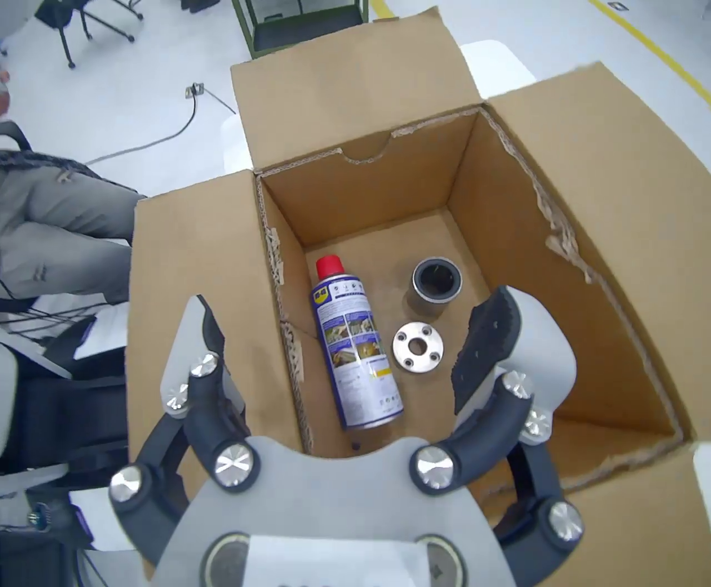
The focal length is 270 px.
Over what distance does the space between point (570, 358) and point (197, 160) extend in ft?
5.166

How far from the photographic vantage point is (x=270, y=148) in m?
0.252

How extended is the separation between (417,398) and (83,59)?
10.400 feet

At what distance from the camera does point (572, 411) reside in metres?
0.234

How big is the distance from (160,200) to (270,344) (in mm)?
179

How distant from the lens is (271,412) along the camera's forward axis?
0.562 feet

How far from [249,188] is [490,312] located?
0.225 m

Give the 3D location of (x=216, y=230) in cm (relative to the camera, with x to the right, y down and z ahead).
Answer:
(-11.3, -4.5, 22.5)

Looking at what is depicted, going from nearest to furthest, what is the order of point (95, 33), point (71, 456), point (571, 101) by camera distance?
1. point (571, 101)
2. point (71, 456)
3. point (95, 33)

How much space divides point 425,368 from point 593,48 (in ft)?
7.794

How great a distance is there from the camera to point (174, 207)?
0.238 meters

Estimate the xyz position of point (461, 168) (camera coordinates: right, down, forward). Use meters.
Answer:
(0.133, -0.135, 0.305)

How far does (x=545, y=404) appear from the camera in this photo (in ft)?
0.231

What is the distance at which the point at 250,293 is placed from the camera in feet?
0.662

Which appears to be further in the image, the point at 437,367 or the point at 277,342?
the point at 437,367

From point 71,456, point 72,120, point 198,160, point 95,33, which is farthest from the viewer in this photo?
point 95,33

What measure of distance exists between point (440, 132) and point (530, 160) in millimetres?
90

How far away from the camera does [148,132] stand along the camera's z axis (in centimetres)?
139.2

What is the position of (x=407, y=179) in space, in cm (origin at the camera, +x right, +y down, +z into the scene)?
(7.1, -12.3, 31.1)

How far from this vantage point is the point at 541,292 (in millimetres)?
235

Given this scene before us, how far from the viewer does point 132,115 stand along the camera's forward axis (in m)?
1.458

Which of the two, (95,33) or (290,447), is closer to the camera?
(290,447)

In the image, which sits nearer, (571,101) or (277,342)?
(277,342)
